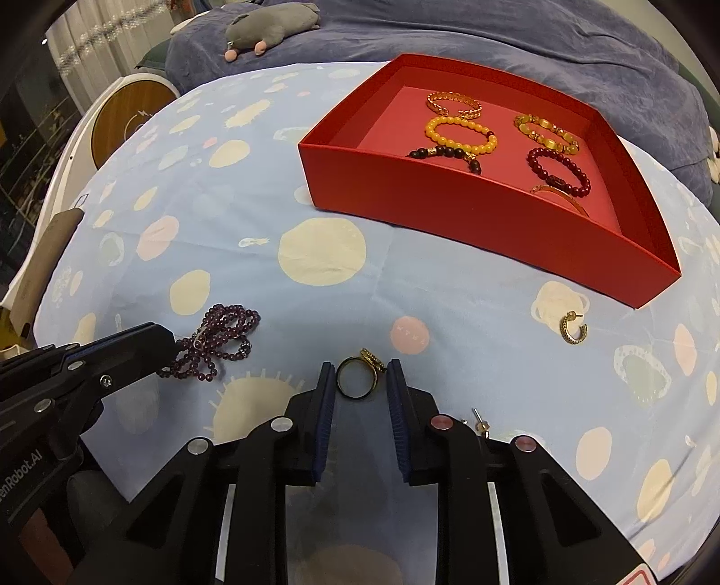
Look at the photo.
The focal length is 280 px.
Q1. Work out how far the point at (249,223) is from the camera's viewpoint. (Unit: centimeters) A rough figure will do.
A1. 18 cm

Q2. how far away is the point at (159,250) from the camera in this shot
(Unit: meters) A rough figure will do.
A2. 0.18 m

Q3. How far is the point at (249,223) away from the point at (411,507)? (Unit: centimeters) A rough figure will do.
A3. 19 cm

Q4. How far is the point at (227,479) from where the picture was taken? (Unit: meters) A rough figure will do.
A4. 0.06 m

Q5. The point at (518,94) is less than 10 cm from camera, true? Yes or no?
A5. No

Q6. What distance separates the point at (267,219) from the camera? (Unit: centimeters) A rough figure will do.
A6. 18 cm

